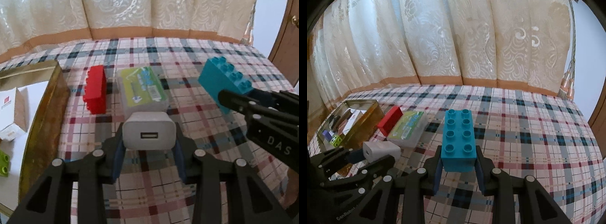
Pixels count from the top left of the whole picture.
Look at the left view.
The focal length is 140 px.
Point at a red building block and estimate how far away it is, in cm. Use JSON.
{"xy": [95, 89], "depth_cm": 15.4}
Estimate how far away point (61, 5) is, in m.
0.223
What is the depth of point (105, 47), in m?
0.285
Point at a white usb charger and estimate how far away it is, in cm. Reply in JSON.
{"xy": [149, 131], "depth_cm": 9.5}
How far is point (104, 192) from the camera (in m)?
0.102
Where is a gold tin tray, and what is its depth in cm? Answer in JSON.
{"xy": [45, 108], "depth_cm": 11.3}
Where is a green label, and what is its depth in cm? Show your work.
Position in the image: (140, 90)
Edges: (124, 88), (160, 82)
Span in the image = √((160 - 124)² + (88 - 82)²) = 36 px
Physical span ≈ 4.4 cm
Distance from the camera = focal length × physical span / span in the image = 140 × 4.4 / 36 = 17.1 cm
